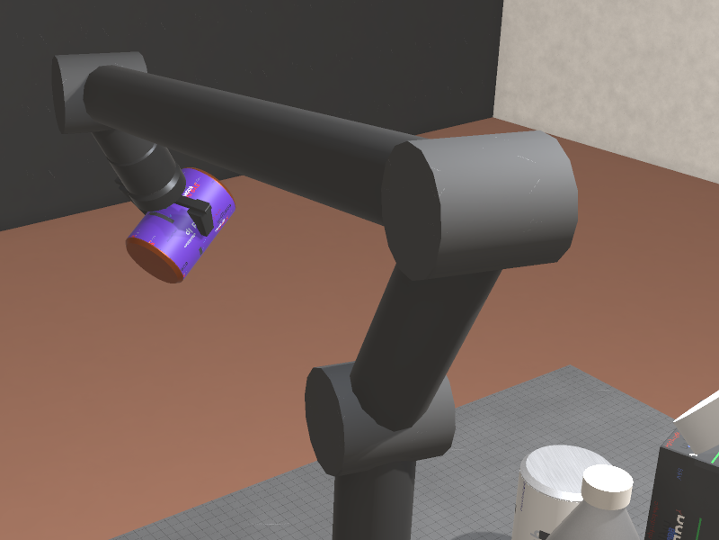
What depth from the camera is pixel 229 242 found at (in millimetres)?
3853

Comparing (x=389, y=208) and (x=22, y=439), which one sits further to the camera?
(x=22, y=439)

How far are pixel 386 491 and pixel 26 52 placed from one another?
326.9 centimetres

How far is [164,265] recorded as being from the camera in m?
1.199

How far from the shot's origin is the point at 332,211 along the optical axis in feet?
13.691

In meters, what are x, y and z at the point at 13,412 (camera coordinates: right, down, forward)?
(-0.841, 0.347, 2.772)

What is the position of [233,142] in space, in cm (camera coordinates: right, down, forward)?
(-8.7, -8.8, 78.4)

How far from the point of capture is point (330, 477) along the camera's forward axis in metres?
1.026

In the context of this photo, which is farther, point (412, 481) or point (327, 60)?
point (327, 60)

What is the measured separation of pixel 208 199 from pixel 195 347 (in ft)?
6.415

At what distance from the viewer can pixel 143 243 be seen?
1187 millimetres

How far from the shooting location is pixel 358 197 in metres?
0.655

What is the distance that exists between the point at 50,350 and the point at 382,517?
8.079 feet

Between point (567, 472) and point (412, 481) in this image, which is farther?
point (567, 472)

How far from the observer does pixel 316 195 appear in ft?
2.315

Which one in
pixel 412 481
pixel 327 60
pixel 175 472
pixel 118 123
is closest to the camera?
pixel 412 481

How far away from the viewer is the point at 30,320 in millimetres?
3238

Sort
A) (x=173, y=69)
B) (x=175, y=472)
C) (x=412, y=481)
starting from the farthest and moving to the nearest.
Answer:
(x=173, y=69) → (x=175, y=472) → (x=412, y=481)

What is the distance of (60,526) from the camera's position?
2360 mm

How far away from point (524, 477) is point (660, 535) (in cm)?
13.3

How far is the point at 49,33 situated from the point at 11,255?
29.15 inches

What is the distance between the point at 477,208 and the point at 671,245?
3.602 metres

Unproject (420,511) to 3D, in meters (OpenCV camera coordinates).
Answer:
(0.052, 0.208, 0.984)
